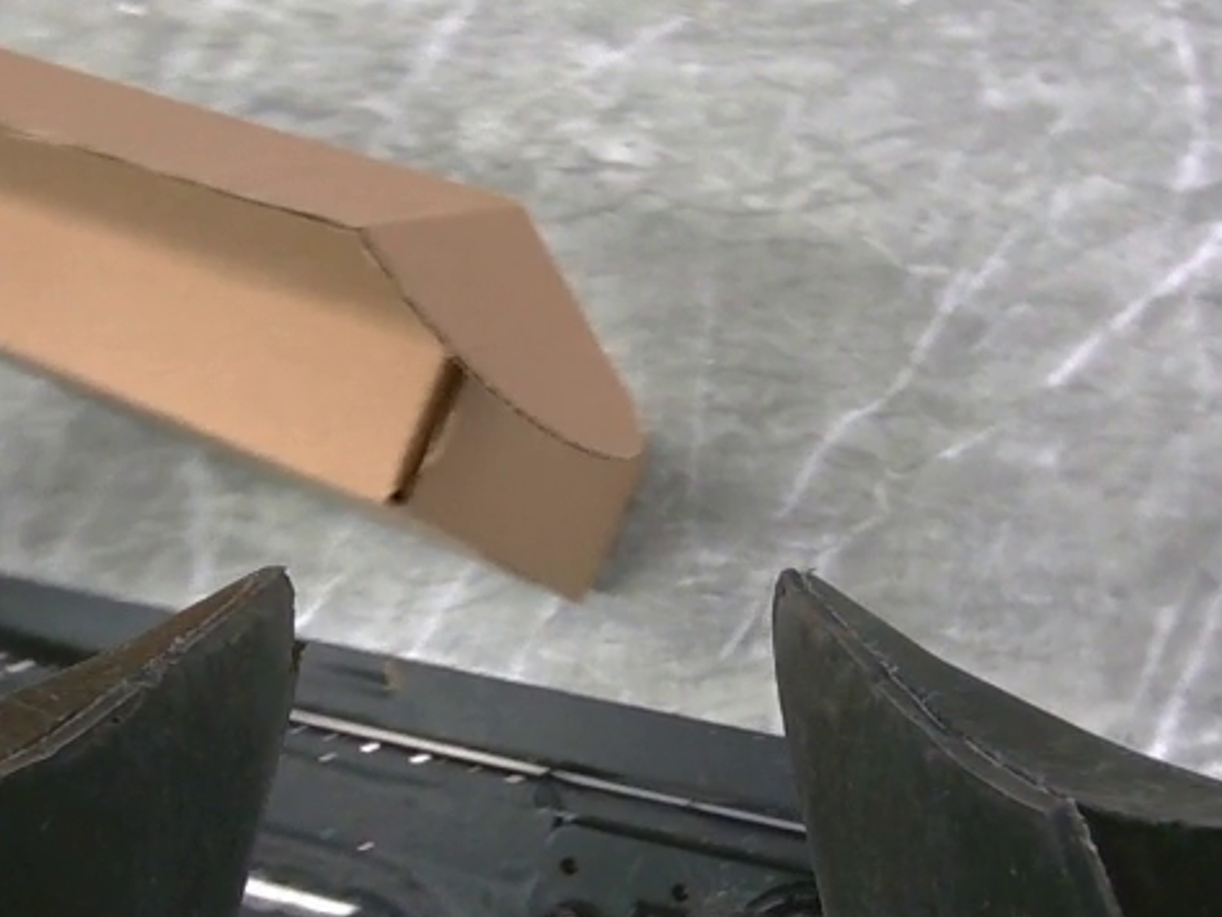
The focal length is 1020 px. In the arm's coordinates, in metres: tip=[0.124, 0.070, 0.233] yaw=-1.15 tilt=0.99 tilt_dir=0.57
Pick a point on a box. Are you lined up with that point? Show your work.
Box: at (368, 324)
Spot straight below the gripper: (693, 585)
Gap right in the picture ~ -0.040 m
Gap up in the picture ~ 0.050 m
Picture right, in the arm's axes = (cos(yaw), sin(yaw)) = (cos(-1.15), sin(-1.15)) = (0.408, -0.913)
Picture up, in the arm's axes = (-sin(yaw), cos(yaw)) = (0.913, 0.408)
Move = gap right * picture right + gap up * picture up = -0.040 * (0.408, -0.913) + 0.050 * (0.913, 0.408) = (0.029, 0.057) m
Goal = tip + move = (0.124, 0.070) + (0.029, 0.057) = (0.153, 0.127) m
Length of the move = sqrt(0.029**2 + 0.057**2) = 0.064 m
Lined up (within 0.02 m)? 0.064 >= 0.02, so no
